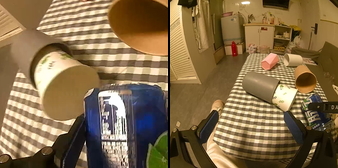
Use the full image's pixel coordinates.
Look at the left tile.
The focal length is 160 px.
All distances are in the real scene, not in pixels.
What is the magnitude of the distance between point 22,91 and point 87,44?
150mm

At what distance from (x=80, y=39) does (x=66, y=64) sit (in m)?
0.11

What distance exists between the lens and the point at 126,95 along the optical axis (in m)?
0.10

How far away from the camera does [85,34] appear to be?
0.25 meters

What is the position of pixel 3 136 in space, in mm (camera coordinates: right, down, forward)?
(-165, 100, 271)

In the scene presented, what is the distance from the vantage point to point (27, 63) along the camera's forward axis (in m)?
0.19

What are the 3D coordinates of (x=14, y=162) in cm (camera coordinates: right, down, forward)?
(-4.4, 4.4, 7.8)

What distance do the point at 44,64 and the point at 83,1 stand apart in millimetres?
195

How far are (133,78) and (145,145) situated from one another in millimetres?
106

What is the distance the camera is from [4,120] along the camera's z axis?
28.4cm

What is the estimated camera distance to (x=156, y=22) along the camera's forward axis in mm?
186

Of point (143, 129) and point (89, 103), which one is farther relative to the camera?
point (89, 103)

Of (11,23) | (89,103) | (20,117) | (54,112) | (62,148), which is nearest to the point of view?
(62,148)

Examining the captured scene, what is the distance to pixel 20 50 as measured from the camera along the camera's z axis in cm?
21.4

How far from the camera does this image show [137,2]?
0.18m

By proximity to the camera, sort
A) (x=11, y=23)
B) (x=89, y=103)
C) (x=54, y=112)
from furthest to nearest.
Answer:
(x=11, y=23), (x=54, y=112), (x=89, y=103)

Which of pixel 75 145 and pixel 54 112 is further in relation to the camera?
pixel 54 112

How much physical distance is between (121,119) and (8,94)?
4.382ft

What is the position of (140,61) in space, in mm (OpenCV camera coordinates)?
(68, -28, 183)

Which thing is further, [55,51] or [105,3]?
[105,3]

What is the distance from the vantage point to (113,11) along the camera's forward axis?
156 mm

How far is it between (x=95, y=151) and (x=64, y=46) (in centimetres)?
14.4

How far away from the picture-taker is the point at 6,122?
0.909 ft
